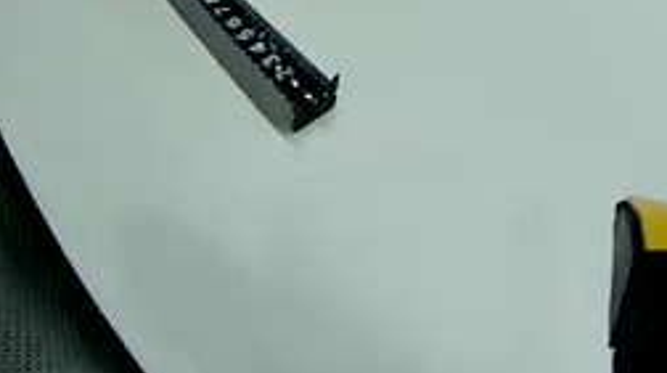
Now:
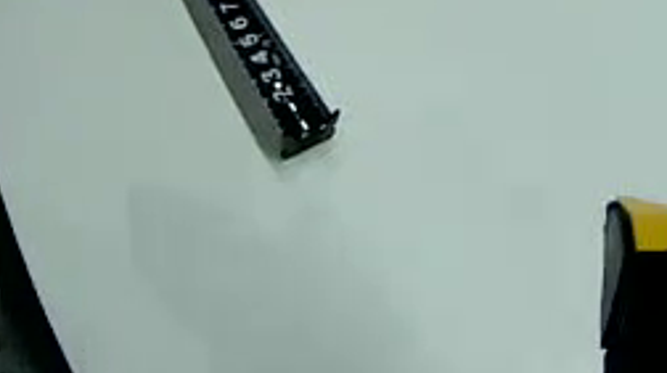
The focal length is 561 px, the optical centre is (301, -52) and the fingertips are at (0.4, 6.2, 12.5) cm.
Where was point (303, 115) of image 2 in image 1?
[306, 88]
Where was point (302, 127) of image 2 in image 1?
[307, 99]
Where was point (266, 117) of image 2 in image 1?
[272, 95]
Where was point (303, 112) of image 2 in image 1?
[305, 86]
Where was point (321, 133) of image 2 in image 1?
[325, 101]
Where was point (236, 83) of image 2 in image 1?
[239, 71]
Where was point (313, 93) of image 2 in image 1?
[312, 69]
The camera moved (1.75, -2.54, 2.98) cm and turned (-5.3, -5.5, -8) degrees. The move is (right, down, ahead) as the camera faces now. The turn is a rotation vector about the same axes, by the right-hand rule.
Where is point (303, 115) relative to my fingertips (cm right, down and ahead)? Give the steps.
Same point in image 1: (306, 88)
Lens distortion: small
With the camera's turn undone = (306, 88) rotated by (5.3, 5.5, 8) degrees = (344, 38)
Disparity in y = 38 - 115 = -77 px
Pixels from centre = 38 - (-52) = 90 px
Depth = (focal length × move down - pixels from centre × move ahead) / disparity = (561 × (-2.54) - 90 × 2.98) / (-77) = (-1424.94 - 268.2) / (-77) = -1693.14 / (-77) = 22.0 cm
Right of the camera ≈ 0.0 cm
Down from the camera ≈ 6.7 cm
Offset = (right, down, depth) - fingertips = (0.0, 6.7, 22.0) - (0.4, 6.2, 12.5) = (-0.4, 0.5, 9.5) cm
Between the fingers? no
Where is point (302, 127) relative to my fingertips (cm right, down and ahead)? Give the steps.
Same point in image 1: (307, 99)
Lens distortion: small
With the camera's turn undone = (307, 99) rotated by (5.3, 5.5, 8) degrees = (343, 48)
Disparity in y = 48 - 127 = -79 px
Pixels from centre = 48 - (-52) = 100 px
Depth = (focal length × move down - pixels from centre × move ahead) / disparity = (561 × (-2.54) - 100 × 2.98) / (-79) = (-1424.94 - 298) / (-79) = -1722.94 / (-79) = 21.8 cm
Right of the camera ≈ 0.0 cm
Down from the camera ≈ 7.2 cm
Offset = (right, down, depth) - fingertips = (0.0, 7.2, 21.8) - (0.4, 6.2, 12.5) = (-0.4, 1.0, 9.3) cm
Between the fingers? no
